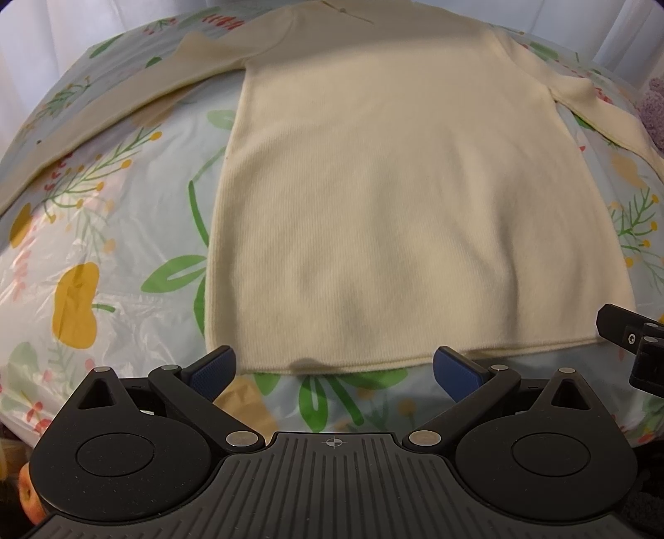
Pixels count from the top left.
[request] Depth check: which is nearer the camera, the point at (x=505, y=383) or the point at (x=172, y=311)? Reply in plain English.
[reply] In the comparison between the point at (x=505, y=383) and the point at (x=172, y=311), the closer to the camera is the point at (x=505, y=383).
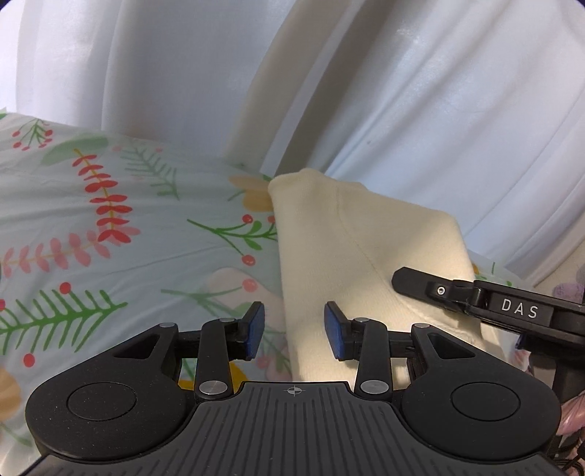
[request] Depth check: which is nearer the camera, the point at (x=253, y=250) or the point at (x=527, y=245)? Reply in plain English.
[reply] In the comparison between the point at (x=253, y=250) and the point at (x=527, y=245), the closer to the camera is the point at (x=253, y=250).
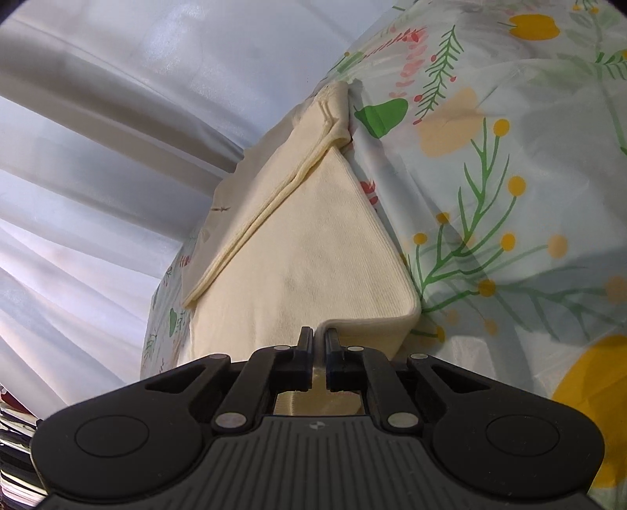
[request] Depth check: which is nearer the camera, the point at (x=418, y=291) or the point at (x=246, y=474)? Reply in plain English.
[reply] In the comparison between the point at (x=418, y=291) and the point at (x=246, y=474), the closer to the camera is the point at (x=246, y=474).
